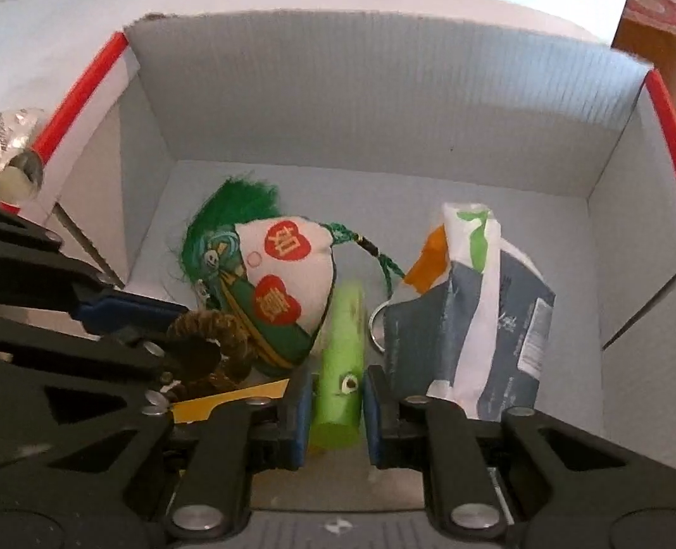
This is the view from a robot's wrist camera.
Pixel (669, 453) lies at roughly 5.3 in from the camera.
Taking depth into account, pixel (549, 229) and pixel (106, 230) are 9.8 in apart.
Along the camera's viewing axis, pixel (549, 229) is 10.2 in out.
